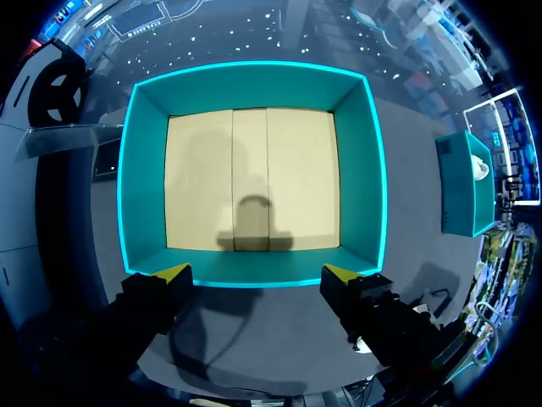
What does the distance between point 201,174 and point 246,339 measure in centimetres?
39.0

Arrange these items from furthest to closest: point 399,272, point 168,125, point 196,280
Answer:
point 399,272 > point 168,125 > point 196,280

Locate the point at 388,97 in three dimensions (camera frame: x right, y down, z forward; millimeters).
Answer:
(340, -291, 341)

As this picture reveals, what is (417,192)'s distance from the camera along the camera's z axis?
34.9 cm

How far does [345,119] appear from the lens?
285 millimetres

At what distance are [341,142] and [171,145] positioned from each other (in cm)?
34.2

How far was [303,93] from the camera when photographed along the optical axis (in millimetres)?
271

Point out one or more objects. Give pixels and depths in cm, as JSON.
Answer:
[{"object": "shoebox", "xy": [254, 85], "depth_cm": 24.5}]

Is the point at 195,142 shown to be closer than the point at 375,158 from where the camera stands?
No

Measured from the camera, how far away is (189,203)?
32.7 centimetres

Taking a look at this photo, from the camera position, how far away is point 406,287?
352mm

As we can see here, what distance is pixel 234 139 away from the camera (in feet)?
1.07

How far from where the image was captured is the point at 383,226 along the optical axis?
0.20 metres

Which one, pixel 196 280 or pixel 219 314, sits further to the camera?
pixel 219 314

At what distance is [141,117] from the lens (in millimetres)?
220

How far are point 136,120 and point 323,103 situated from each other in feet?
1.10

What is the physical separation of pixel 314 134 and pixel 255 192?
0.546ft

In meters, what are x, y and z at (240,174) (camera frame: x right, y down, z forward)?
(-0.046, -0.053, 0.329)
